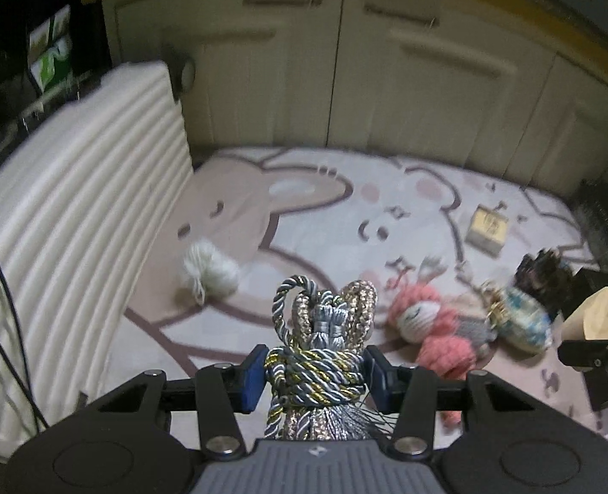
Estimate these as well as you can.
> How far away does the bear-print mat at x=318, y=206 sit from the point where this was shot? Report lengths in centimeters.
~41.9 cm
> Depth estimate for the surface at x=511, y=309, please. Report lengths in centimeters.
~28.5 cm
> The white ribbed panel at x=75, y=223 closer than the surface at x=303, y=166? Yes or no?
Yes
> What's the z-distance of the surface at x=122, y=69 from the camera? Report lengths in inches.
~13.8 in
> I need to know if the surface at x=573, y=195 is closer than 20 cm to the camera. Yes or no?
No
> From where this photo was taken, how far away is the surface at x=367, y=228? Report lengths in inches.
~15.6 in
